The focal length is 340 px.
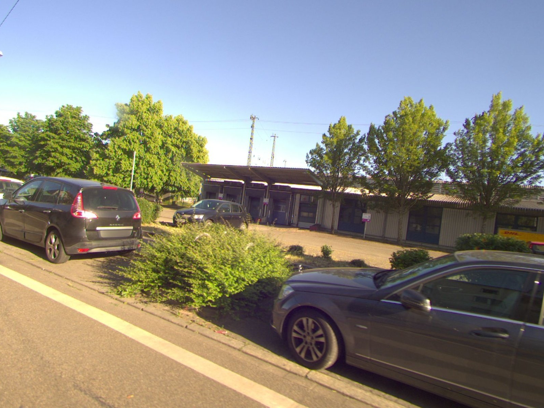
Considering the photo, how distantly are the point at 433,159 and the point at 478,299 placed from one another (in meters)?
19.8

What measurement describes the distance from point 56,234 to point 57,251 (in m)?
0.31

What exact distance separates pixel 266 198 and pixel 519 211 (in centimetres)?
2114

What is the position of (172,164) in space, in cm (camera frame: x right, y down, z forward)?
(-1330, -502, 4450)

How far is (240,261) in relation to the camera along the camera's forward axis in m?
4.61

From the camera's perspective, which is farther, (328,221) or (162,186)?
(162,186)

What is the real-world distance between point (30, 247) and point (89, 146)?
139 feet

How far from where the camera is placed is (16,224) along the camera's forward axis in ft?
23.5

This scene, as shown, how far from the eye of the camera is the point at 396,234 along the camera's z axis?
28.8 meters

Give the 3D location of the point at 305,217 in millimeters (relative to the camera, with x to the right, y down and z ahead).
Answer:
(3307, 1332, 33438)

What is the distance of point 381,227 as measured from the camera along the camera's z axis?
96.7ft

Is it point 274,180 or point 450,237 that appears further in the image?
point 274,180

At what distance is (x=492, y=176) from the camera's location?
2152cm

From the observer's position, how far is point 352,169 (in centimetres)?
2662

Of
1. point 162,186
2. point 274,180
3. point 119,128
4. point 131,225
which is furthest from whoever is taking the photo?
point 162,186

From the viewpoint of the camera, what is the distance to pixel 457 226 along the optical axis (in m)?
26.6

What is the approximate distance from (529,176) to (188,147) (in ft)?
126

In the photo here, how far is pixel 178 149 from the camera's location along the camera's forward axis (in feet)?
152

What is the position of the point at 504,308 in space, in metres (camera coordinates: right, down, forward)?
(2.63, 1.14, 3.84)

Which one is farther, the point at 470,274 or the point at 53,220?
the point at 53,220

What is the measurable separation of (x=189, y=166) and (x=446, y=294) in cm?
3503

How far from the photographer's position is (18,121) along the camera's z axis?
48149 mm

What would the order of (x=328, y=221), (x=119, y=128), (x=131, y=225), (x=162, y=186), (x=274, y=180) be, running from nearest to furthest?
(x=131, y=225) → (x=328, y=221) → (x=274, y=180) → (x=119, y=128) → (x=162, y=186)
